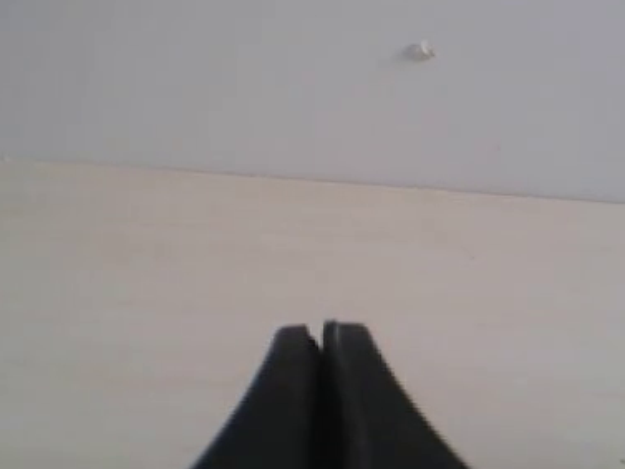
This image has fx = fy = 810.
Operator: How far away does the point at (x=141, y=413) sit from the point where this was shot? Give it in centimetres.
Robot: Roughly 41.7 cm.
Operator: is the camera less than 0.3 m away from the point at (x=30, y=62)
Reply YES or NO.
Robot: NO.
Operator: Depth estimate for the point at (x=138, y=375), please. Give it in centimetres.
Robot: Roughly 44.4 cm.
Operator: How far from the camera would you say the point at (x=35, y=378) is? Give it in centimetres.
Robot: Roughly 43.5 cm.
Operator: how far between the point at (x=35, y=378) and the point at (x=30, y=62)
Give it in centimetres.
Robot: Roughly 30.5 cm.
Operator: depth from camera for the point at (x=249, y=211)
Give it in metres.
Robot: Roughly 0.632 m.
